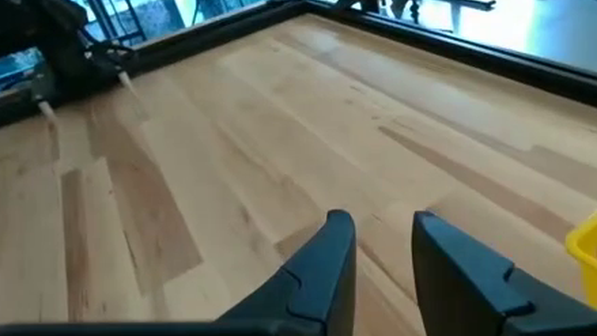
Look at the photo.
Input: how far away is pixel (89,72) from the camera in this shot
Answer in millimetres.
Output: 646 millimetres.
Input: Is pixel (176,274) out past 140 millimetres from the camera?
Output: Yes.
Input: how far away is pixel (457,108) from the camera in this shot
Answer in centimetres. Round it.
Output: 39 centimetres.
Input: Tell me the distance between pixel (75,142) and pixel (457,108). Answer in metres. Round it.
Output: 0.42 metres.
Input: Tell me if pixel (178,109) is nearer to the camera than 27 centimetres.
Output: No.
